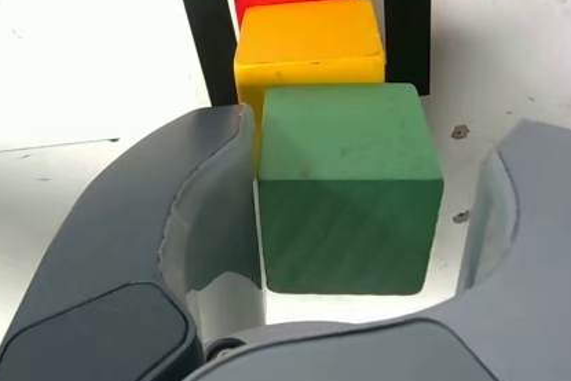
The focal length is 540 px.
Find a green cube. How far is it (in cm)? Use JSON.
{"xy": [350, 167], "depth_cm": 11.3}
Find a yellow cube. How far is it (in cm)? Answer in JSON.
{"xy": [310, 41], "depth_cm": 15.0}
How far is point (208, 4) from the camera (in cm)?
21.9
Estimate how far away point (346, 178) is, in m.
0.11
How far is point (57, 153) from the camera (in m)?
0.28
